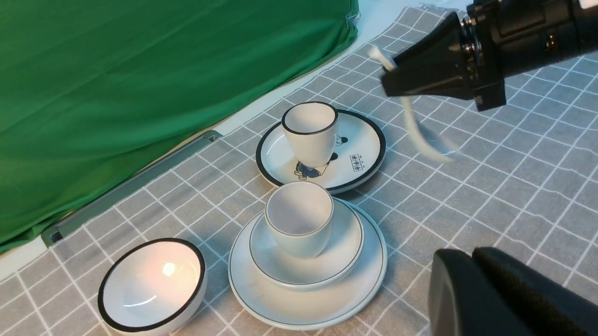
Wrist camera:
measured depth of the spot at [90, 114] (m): 0.581
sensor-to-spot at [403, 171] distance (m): 0.584
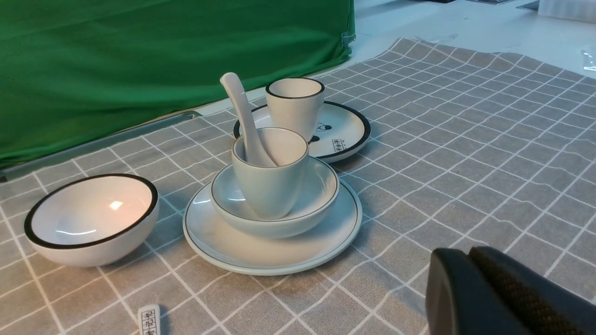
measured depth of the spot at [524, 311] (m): 0.087
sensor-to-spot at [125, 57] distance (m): 0.602
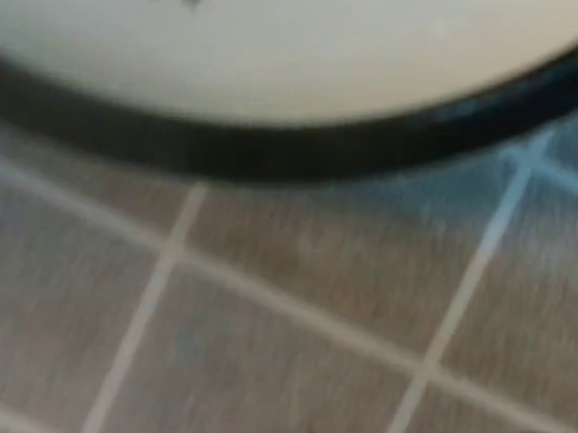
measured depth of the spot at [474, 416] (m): 0.159
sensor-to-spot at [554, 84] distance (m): 0.128
